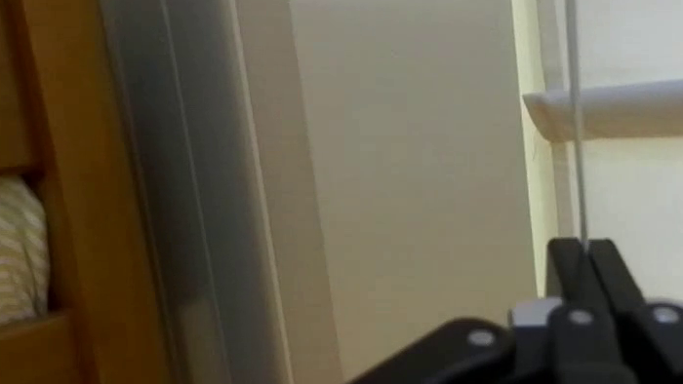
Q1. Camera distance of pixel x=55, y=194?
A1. About 420 mm from the camera.

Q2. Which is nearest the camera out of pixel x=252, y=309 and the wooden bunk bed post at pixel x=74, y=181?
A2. That's the wooden bunk bed post at pixel x=74, y=181.

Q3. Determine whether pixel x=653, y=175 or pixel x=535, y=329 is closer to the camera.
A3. Pixel x=535, y=329 sits closer.

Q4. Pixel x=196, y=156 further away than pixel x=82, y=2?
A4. yes

